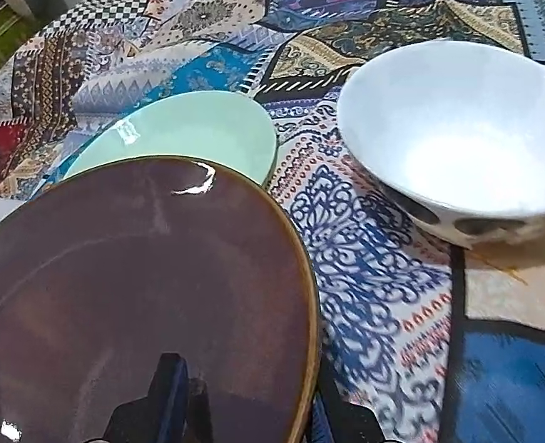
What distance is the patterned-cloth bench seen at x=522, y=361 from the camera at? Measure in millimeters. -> approximately 145 mm
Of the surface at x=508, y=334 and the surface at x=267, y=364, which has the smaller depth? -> the surface at x=267, y=364
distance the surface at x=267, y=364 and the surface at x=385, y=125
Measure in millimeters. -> approximately 172 mm
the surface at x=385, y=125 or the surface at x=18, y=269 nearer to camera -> the surface at x=18, y=269
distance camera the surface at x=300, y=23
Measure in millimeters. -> approximately 447 mm
